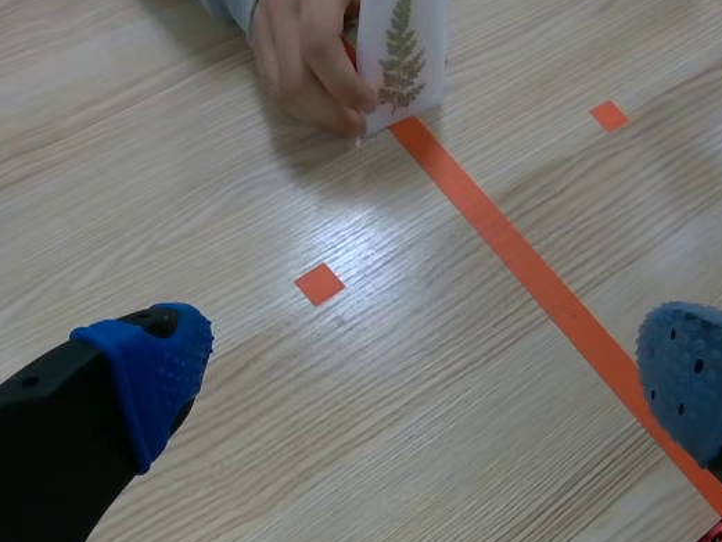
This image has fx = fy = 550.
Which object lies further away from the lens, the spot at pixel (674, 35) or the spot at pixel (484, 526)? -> spot at pixel (674, 35)
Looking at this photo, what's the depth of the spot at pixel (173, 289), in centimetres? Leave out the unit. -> 29.5
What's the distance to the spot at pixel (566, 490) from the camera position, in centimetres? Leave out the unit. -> 24.8
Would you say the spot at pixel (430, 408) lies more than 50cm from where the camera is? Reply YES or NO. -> NO
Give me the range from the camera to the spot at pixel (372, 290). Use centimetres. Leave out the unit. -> 29.2
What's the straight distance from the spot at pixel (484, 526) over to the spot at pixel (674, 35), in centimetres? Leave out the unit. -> 33.6
